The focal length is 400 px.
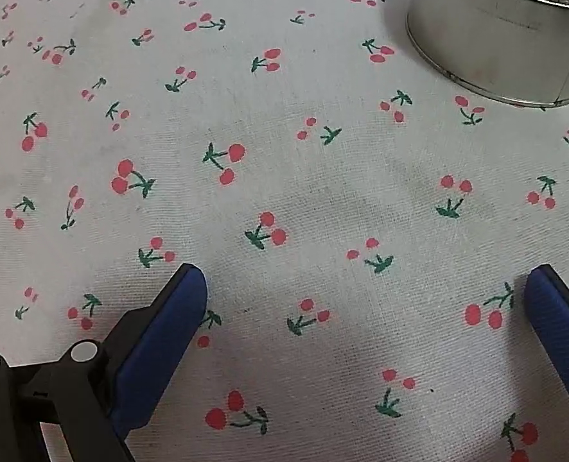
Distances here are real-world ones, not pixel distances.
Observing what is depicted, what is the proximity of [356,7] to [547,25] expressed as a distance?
0.090 metres

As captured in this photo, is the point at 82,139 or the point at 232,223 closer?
the point at 232,223

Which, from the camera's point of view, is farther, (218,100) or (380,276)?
(218,100)

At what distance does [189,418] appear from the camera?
10.1 centimetres

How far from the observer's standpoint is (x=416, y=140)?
12.2 centimetres

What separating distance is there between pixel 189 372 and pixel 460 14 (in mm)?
146

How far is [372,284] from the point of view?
0.107m

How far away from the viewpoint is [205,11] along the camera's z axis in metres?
0.163

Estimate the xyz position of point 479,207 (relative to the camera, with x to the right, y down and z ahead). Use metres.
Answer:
(0.058, -0.006, 0.110)

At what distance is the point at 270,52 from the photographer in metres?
0.145

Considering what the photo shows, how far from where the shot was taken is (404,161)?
0.119 meters

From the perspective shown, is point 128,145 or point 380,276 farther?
point 128,145

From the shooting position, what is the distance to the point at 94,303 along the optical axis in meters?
0.117

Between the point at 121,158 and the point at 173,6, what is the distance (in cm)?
9.0

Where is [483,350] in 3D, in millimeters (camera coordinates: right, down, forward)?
(52, 35, 96)

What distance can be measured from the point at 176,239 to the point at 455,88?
0.113 m

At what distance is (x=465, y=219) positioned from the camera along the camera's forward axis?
109mm

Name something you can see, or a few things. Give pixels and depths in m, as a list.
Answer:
- cherry-print bedsheet [173,100]: 0.141 m
